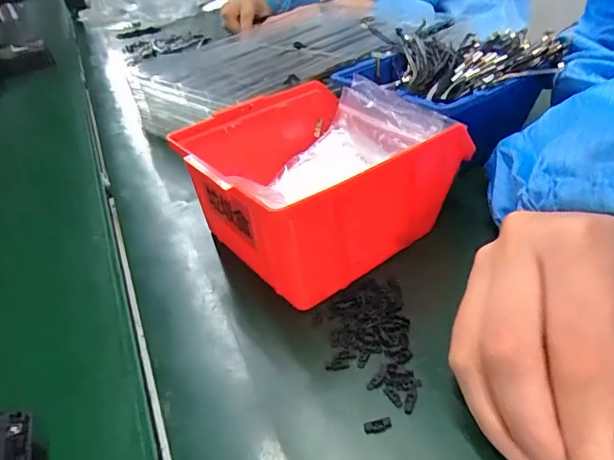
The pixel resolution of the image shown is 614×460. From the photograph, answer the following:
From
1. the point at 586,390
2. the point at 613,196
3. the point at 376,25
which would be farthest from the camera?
the point at 376,25

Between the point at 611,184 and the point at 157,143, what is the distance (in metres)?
0.371

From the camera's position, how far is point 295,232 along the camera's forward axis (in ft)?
0.661

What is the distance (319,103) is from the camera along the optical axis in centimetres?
32.2

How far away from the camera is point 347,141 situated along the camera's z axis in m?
0.320

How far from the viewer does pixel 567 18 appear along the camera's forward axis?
1.448m

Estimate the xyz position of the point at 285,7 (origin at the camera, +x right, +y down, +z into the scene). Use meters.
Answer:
(-0.034, -0.371, 0.767)

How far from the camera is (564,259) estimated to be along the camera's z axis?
0.143 m

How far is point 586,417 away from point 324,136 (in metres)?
0.240

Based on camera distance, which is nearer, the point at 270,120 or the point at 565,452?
the point at 565,452

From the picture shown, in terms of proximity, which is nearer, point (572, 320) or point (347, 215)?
point (572, 320)

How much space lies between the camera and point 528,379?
0.455 ft

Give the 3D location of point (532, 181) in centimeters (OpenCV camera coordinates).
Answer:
(11.1, -2.4, 21.8)

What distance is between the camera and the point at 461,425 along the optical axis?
17.3 centimetres

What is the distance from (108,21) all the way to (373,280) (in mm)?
824

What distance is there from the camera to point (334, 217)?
207mm

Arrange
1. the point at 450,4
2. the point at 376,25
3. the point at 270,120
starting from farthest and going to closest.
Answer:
the point at 450,4 → the point at 376,25 → the point at 270,120

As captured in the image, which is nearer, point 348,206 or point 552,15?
point 348,206

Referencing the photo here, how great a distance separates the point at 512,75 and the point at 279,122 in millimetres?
156

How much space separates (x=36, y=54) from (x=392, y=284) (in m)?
0.707

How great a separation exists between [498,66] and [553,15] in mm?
1419

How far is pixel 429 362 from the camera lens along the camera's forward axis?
0.201 metres

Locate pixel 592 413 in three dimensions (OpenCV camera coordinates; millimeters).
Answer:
(85, 55, 131)
